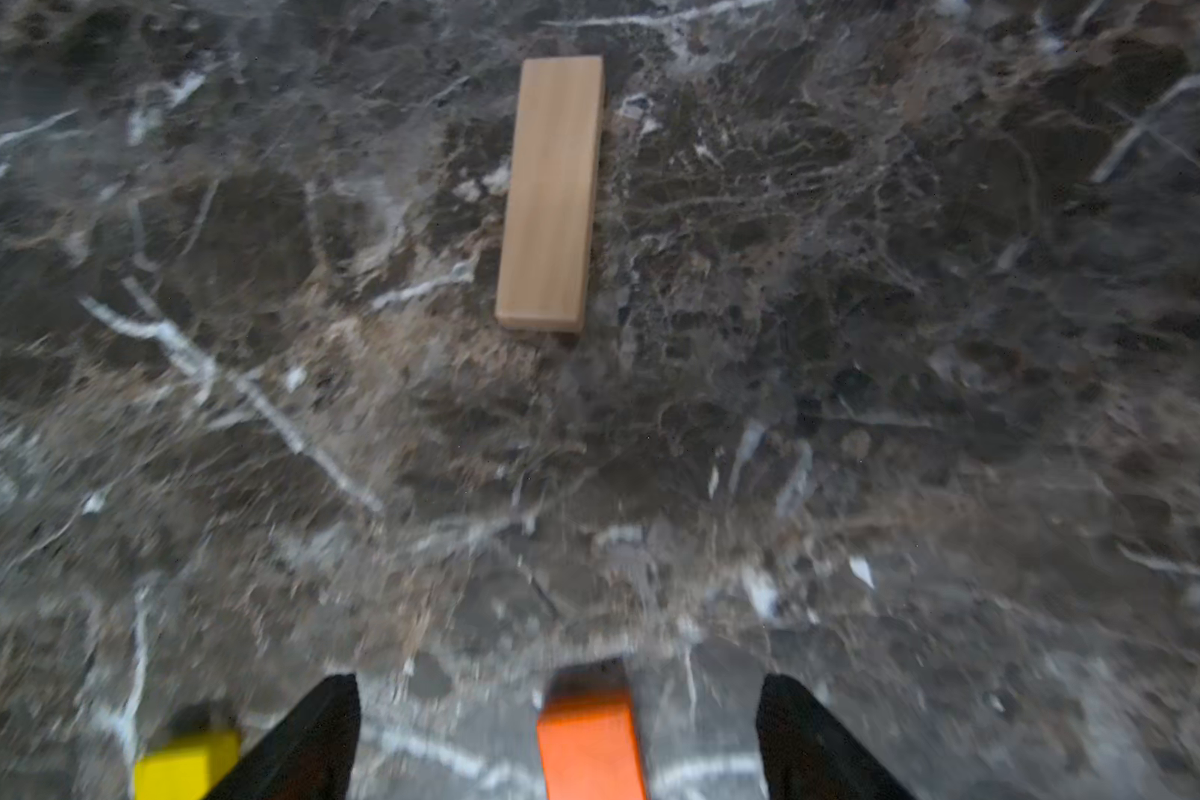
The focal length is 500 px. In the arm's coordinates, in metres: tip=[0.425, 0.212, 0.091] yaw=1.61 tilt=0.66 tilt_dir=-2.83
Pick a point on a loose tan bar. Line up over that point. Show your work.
Loose tan bar: at (551, 192)
Going straight down, the gripper lands at: (603, 608)
Error right in the picture ≈ -0.015 m
Error up in the picture ≈ 0.131 m
Picture right, in the arm's axes = (cos(yaw), sin(yaw)) = (cos(1.61), sin(1.61)) = (-0.039, 0.999)
Picture up, in the arm's axes = (-sin(yaw), cos(yaw)) = (-0.999, -0.039)
Move = error right · picture right + error up · picture up = -0.015 · (-0.039, 0.999) + 0.131 · (-0.999, -0.039) = (-0.130, -0.020) m
New position = tip + move = (0.425, 0.212) + (-0.130, -0.020) = (0.295, 0.192) m
Length of the move = √((-0.130)² + (-0.020)²) = 0.132 m
Lined up to begin with (within 0.02 m)? 0.132 ≥ 0.02, so no
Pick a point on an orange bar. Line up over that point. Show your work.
Orange bar: at (591, 767)
Going straight down, the gripper lands at: (603, 608)
Error right in the picture ≈ -0.003 m
Error up in the picture ≈ -0.039 m
Picture right, in the arm's axes = (cos(yaw), sin(yaw)) = (cos(1.61), sin(1.61)) = (-0.039, 0.999)
Picture up, in the arm's axes = (-sin(yaw), cos(yaw)) = (-0.999, -0.039)
Move = error right · picture right + error up · picture up = -0.003 · (-0.039, 0.999) + (-0.039) · (-0.999, -0.039) = (0.039, -0.001) m
New position = tip + move = (0.425, 0.212) + (0.039, -0.001) = (0.464, 0.211) m
Length of the move = √(0.039² + (-0.001)²) = 0.039 m
Lined up to begin with (within 0.02 m)? 0.039 ≥ 0.02, so no
